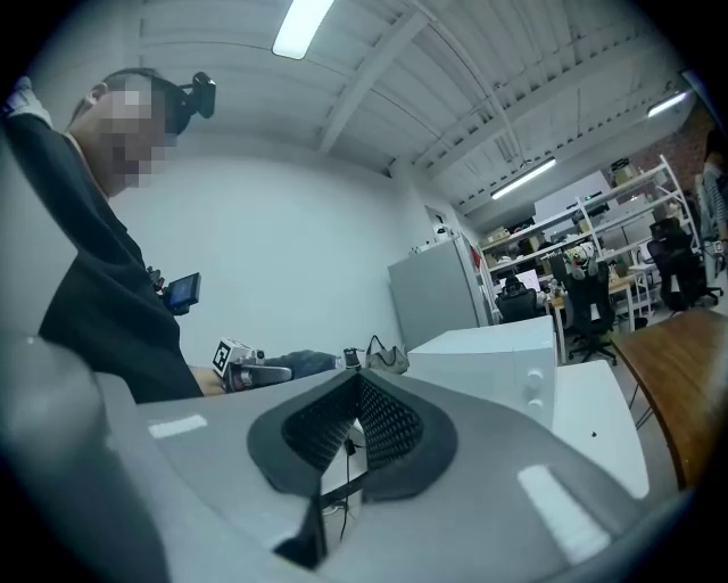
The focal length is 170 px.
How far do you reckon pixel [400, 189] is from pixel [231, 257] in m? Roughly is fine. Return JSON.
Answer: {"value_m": 1.8}
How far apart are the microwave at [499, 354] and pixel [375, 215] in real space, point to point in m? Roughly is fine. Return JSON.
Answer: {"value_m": 1.5}
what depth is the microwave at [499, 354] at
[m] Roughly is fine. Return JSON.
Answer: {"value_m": 0.3}
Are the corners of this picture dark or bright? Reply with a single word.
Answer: Dark
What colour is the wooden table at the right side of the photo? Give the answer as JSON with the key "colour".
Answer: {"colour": "brown"}
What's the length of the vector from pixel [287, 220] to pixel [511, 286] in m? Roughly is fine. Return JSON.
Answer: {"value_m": 2.4}
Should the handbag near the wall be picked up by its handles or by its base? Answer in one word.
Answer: Handles
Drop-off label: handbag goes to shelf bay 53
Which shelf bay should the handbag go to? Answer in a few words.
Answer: Shelf bay 53
